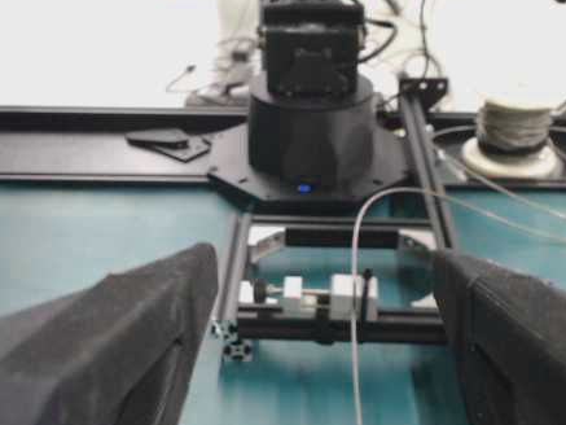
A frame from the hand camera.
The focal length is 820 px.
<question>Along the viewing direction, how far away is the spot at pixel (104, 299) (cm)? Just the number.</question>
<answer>12.2</answer>
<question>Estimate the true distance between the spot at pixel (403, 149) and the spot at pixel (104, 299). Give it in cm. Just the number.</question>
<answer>73.0</answer>
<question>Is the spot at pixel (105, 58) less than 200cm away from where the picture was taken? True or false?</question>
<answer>true</answer>
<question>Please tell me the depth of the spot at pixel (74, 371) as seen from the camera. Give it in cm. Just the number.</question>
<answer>9.3</answer>
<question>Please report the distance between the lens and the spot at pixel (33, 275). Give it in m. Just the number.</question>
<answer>0.674</answer>
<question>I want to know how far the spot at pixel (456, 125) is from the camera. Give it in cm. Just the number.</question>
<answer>93.5</answer>
